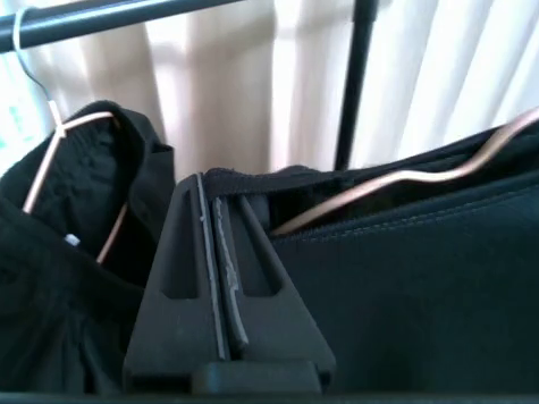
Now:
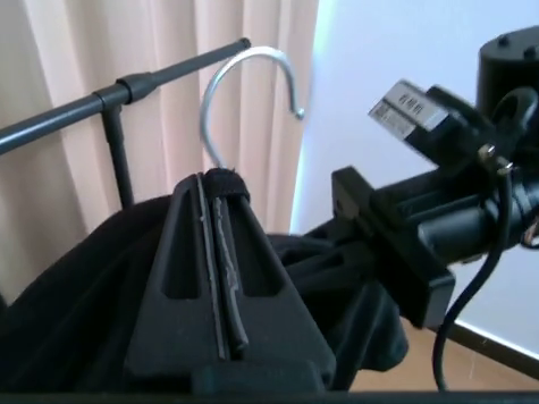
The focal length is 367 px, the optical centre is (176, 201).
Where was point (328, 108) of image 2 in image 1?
out of view
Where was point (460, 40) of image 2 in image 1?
out of view
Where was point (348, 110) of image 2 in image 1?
out of view
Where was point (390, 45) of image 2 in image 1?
out of view
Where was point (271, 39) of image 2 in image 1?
out of view
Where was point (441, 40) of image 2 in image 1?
out of view
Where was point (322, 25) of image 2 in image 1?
out of view
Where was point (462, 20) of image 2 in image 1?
out of view
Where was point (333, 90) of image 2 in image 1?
out of view
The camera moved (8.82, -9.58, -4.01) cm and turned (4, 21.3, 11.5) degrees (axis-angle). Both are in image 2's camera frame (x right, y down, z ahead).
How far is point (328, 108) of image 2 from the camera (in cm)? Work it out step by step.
Match in image 1: out of view, so can't triangulate
Estimated depth: about 124.1 cm
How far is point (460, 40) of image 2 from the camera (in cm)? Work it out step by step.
Match in image 1: out of view, so can't triangulate
Estimated depth: about 93.8 cm
